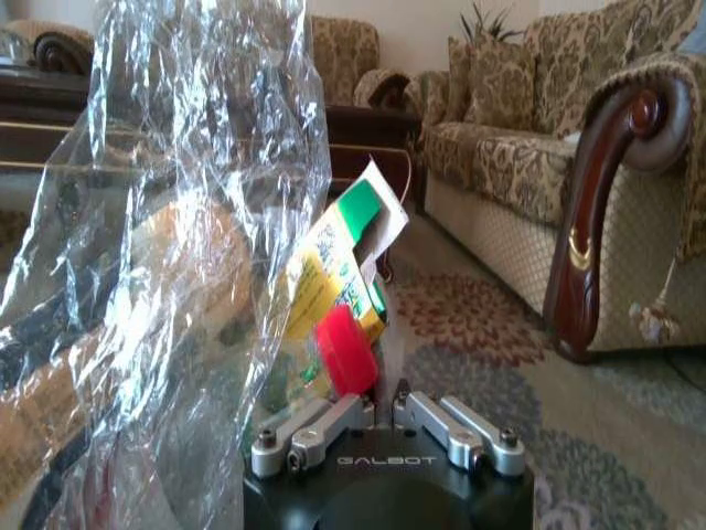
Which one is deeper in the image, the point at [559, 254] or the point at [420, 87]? Comparing the point at [420, 87] with the point at [559, 254], the object at greater depth is the point at [420, 87].
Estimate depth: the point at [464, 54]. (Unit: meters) From where the picture was taken, the point at [464, 54] is about 2.11 meters away.
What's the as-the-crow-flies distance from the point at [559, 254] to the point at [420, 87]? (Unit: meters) distance from the point at [559, 254] to the point at [420, 87] is roughly 1.38 meters
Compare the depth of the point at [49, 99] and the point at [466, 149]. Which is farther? Measured from the camera, the farther of the point at [49, 99] and the point at [466, 149] is the point at [466, 149].
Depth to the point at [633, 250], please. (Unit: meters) The depth of the point at [633, 250] is 1.01 meters.
